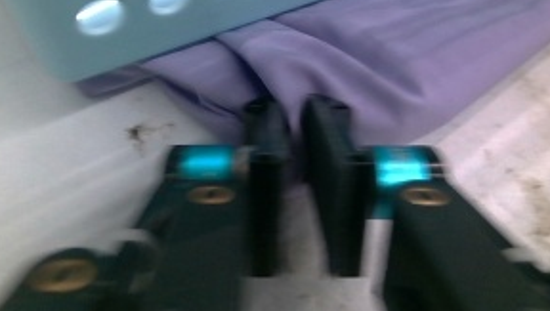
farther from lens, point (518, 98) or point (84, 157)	Point (518, 98)
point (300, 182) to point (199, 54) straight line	4.1 cm
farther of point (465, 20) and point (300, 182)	Point (465, 20)
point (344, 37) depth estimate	11.4 cm
